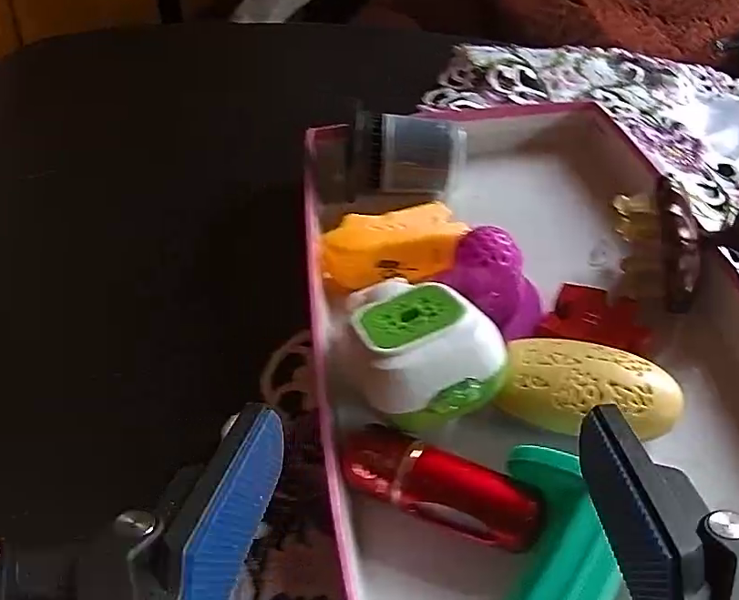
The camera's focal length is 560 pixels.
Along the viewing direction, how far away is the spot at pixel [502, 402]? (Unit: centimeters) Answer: 20.1 cm or so.
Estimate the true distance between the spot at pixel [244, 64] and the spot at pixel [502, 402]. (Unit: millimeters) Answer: My estimate is 406 mm.
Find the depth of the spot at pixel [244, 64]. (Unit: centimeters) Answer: Roughly 47.3 cm.
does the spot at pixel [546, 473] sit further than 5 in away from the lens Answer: yes
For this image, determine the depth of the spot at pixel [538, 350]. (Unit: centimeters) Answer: I'd estimate 20.6 cm.
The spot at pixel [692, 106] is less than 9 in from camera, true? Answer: no
